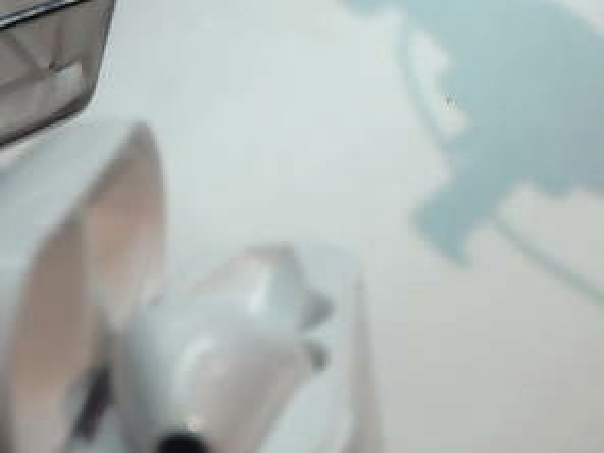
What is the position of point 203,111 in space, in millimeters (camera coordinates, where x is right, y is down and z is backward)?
(-31, -36, -292)

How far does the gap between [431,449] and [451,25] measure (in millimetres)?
173

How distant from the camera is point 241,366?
65mm

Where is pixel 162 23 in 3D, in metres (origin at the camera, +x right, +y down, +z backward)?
(-0.046, -0.067, -0.308)

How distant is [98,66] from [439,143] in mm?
143

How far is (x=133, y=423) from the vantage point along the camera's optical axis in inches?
2.54

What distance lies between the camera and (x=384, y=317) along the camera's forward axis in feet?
0.88

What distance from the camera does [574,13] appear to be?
1.248 ft

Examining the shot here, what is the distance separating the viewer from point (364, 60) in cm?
32.6

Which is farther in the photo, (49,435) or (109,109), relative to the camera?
(109,109)

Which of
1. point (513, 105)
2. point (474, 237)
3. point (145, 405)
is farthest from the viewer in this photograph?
point (513, 105)

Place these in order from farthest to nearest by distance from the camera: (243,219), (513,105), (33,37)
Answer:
(513,105)
(243,219)
(33,37)

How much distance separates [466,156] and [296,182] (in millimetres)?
65

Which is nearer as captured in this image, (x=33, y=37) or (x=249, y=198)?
(x=33, y=37)

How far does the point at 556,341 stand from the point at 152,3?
171 millimetres

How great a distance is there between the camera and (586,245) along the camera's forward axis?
0.31 meters

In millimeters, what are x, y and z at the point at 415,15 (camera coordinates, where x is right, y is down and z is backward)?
(43, -81, -348)

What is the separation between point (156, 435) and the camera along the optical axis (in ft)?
0.21

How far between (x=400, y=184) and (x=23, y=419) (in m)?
0.24

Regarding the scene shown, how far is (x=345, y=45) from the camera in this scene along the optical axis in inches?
12.90

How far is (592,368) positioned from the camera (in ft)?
0.92

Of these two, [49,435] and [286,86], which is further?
[286,86]

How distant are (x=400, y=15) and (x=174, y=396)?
301mm
